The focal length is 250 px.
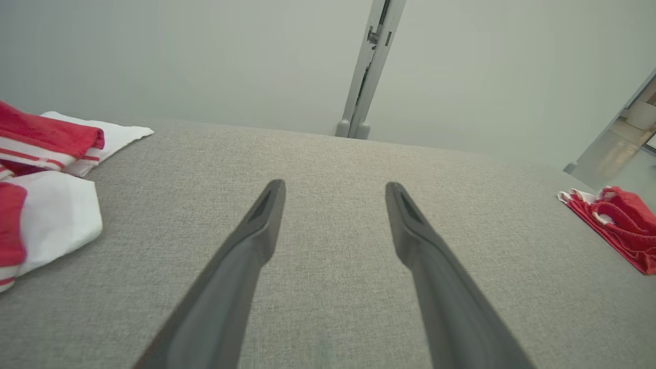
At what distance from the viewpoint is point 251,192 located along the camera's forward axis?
0.253m

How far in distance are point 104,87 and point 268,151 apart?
590 millimetres

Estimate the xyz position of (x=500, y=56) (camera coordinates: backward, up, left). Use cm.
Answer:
(-71.4, 37.8, -50.9)

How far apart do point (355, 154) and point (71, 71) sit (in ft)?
2.356

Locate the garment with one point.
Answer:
(622, 225)

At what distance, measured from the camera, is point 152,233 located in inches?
7.69

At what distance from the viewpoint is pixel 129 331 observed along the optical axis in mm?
146

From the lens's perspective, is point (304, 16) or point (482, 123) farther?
point (482, 123)

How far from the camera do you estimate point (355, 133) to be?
0.816 m

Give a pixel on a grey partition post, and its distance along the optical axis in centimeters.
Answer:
(369,66), 69.2 centimeters

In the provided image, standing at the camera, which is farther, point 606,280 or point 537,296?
point 606,280

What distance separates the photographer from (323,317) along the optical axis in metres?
0.177

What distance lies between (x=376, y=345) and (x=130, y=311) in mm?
160

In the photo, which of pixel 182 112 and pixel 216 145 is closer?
pixel 216 145

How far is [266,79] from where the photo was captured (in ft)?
2.165

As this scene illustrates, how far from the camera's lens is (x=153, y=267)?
0.175 metres

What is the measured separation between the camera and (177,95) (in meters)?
0.645

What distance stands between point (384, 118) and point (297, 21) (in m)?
0.376

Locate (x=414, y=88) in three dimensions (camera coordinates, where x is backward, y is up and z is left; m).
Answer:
(-0.747, 0.290, -0.260)
